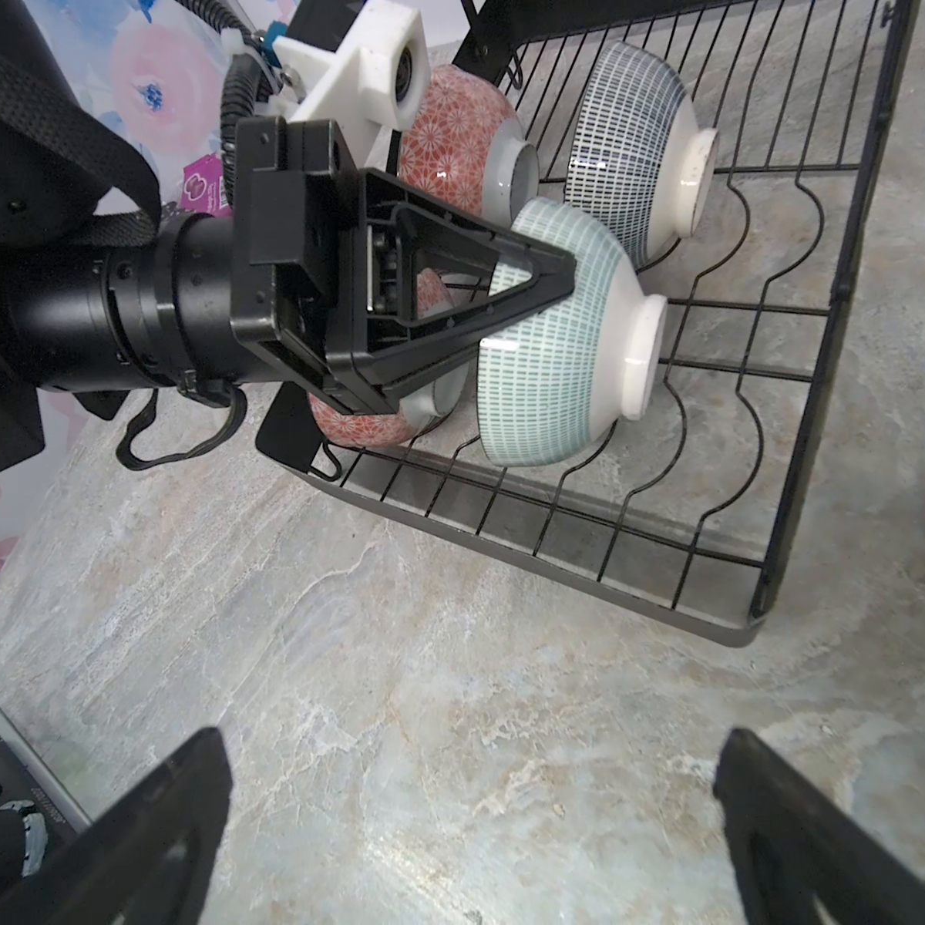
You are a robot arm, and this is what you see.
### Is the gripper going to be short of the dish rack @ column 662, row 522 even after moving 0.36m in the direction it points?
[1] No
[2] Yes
1

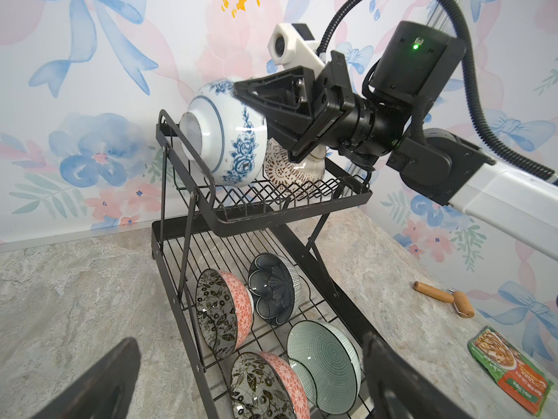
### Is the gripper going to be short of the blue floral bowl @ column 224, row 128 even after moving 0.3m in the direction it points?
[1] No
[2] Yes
1

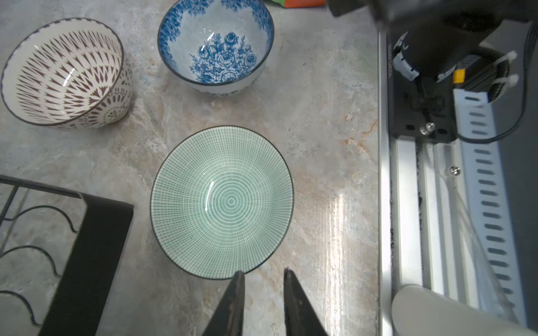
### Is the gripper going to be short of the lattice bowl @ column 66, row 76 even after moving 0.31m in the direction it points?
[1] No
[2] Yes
1

